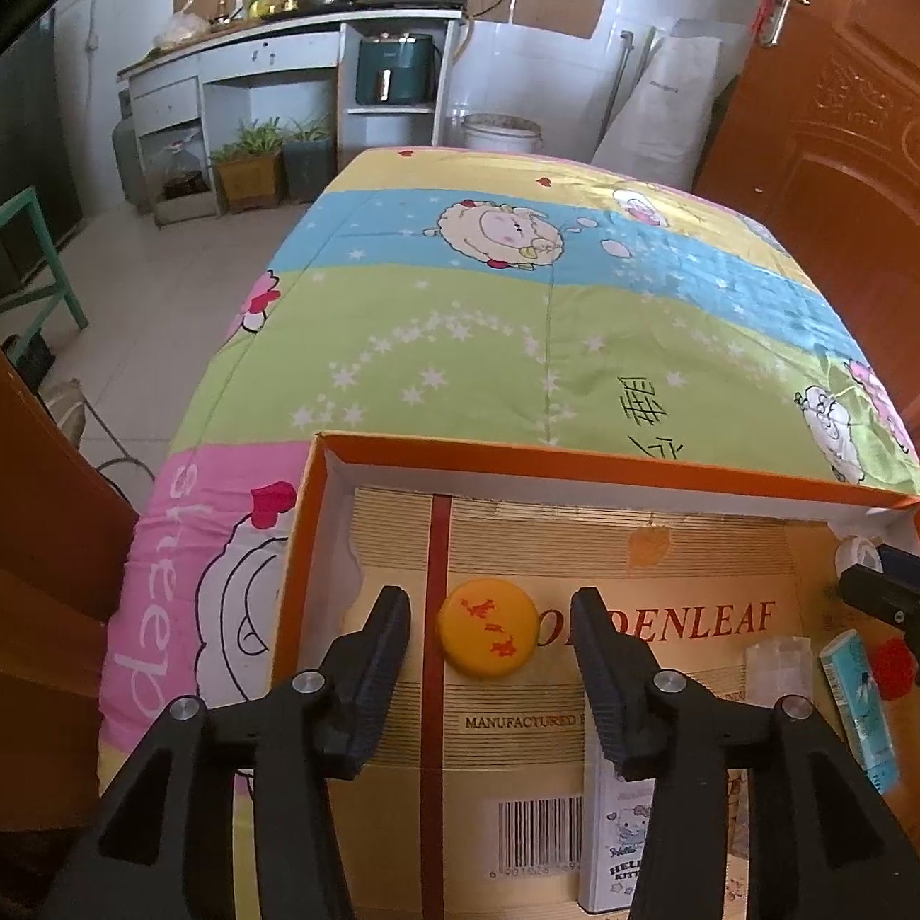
Question: Grasp planning: width of the yellow bottle cap?
Answer: 30 mm

Question: how far is the yellow bottle cap at pixel [489, 625] from the orange-rimmed cardboard box at pixel [572, 464] in real life
Answer: 54 mm

